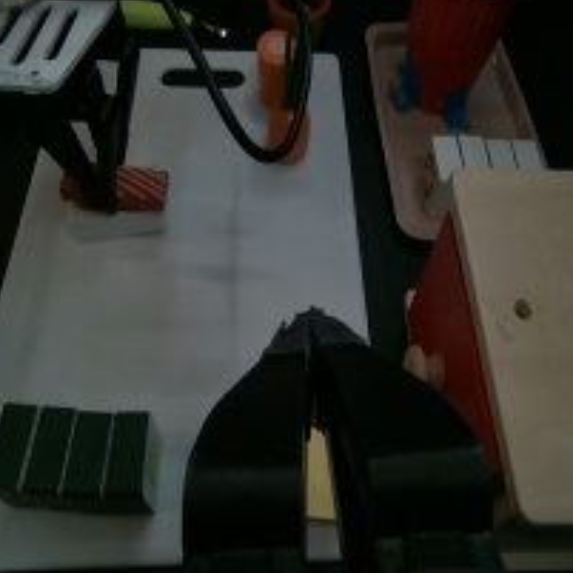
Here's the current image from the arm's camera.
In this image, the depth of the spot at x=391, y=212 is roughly 15.2 inches.
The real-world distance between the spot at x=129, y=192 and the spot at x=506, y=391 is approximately 10.7 inches.
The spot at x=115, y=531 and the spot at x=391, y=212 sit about 10.9 inches from each other.
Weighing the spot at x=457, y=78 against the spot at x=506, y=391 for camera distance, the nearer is the spot at x=506, y=391.
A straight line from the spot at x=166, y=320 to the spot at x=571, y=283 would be 10.1 inches long.
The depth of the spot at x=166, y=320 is 12.9 inches.
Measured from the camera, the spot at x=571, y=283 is 9.1 inches away.
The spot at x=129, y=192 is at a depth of 13.2 inches.
